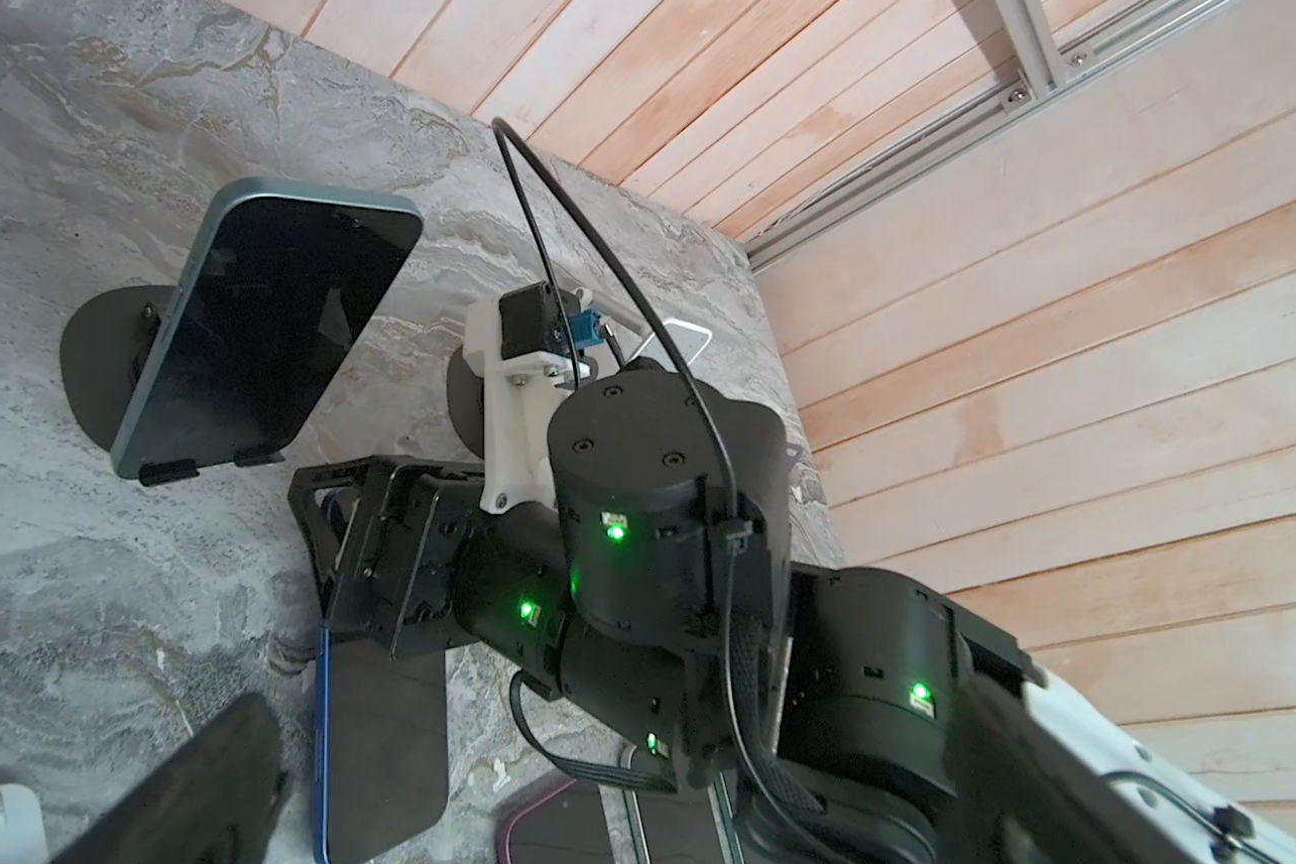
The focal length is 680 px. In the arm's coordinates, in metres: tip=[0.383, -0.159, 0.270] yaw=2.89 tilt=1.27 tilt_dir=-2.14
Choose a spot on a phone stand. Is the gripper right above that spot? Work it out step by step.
Phone stand: pixel (110, 331)
Going straight down, the gripper lands at: (80, 845)
Error right in the image ≈ -0.063 m, after correcting for the viewing angle (in raw pixels, the point is right of the landing spot)
Error up in the image ≈ 0.175 m
Image right, in the arm's axes = (cos(yaw), sin(yaw)) = (cos(2.89), sin(2.89)) = (-0.969, 0.249)
Image up, in the arm's axes = (-sin(yaw), cos(yaw)) = (-0.249, -0.969)
Move = error right × image right + error up × image up = -0.063 × (-0.969, 0.249) + 0.175 × (-0.249, -0.969) = (0.017, -0.185) m
Target = tip + move = (0.383, -0.159) + (0.017, -0.185) = (0.400, -0.344) m
Length of the move = √(0.017² + (-0.185)²) = 0.186 m
Lined up (within 0.02 m)? 0.186 ≥ 0.02, so no
